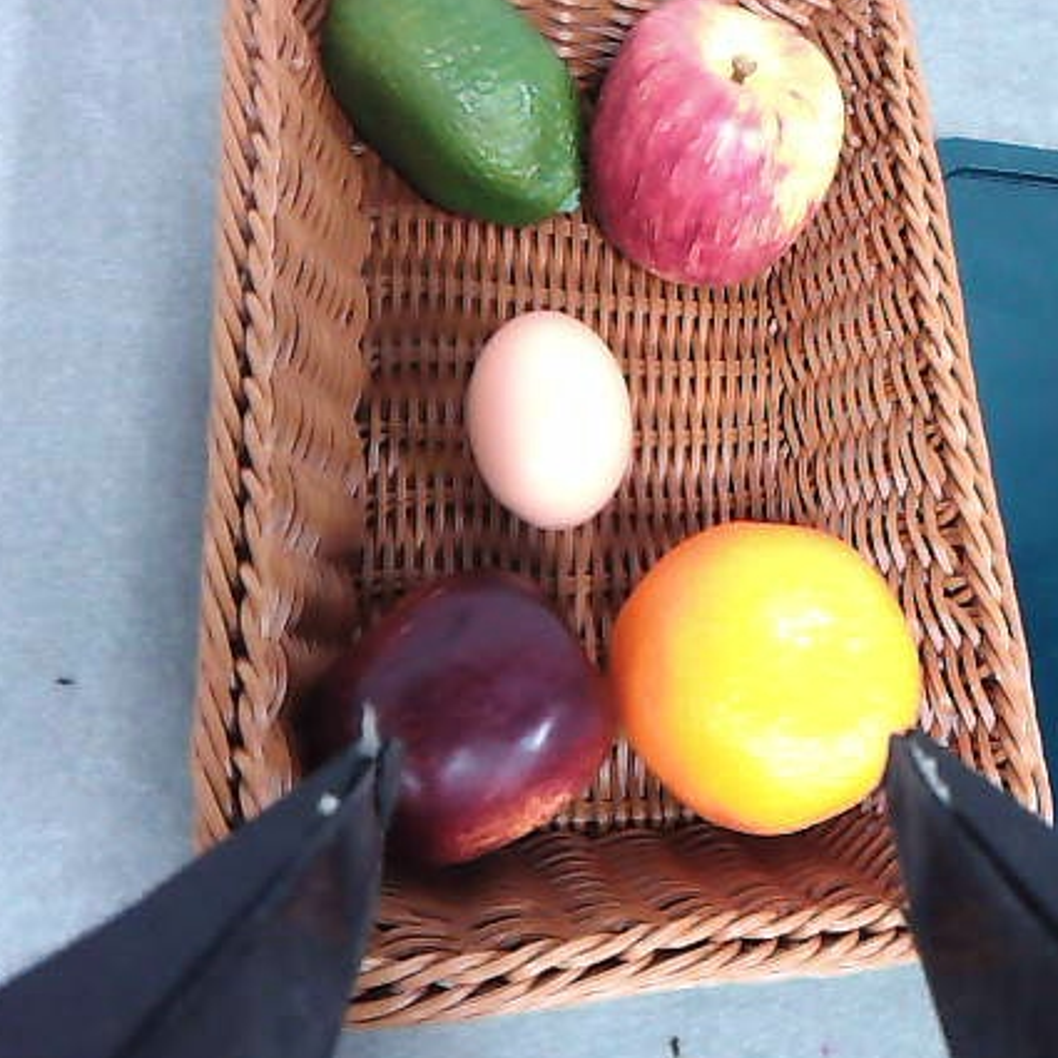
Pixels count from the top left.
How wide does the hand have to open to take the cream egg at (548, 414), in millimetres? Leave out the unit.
44
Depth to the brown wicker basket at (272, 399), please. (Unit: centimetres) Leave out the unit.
25.7
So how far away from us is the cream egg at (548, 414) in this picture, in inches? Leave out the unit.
11.5
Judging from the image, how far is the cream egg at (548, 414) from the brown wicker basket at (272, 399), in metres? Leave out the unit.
0.069
